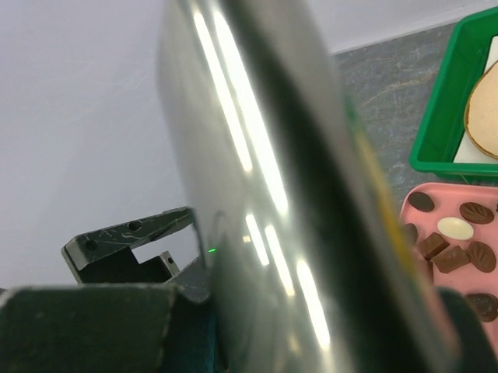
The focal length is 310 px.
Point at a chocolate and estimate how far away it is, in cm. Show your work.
Pixel: (475, 213)
Endpoints: (473, 222), (479, 204)
Size in pixels = sqrt((479 - 473)^2 + (222 - 204)^2) = 19 px
Actual size ≈ 2.3 cm
Depth = focal length * actual size / size in pixels = 310 * 2.3 / 19 = 37.5 cm
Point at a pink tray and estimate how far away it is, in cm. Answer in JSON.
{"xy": [468, 280], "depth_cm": 35.9}
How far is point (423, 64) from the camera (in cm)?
53.7
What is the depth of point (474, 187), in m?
0.383
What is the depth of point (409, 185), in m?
0.467
